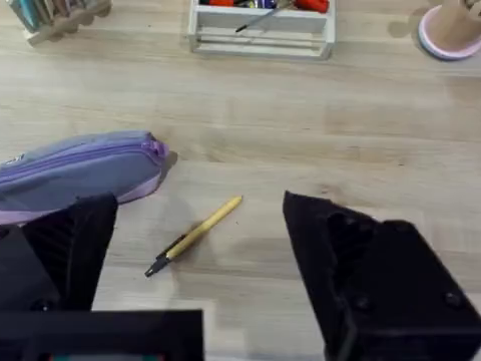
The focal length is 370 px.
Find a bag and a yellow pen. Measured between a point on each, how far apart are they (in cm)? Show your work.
Bag: at (89, 165), depth ≈ 37.3 cm
Yellow pen: at (187, 240), depth ≈ 43.4 cm
Gap in the image plane ≈ 13.1 cm
Depth gap = 43.4 - 37.3 = 6.1 cm
Distance = √(gap in the image plane² + depth gap²) = √(13.1² + 6.1²) = 14.5 cm
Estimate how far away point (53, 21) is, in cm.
49.8
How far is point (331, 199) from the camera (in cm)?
44.7
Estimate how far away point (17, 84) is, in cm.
50.0
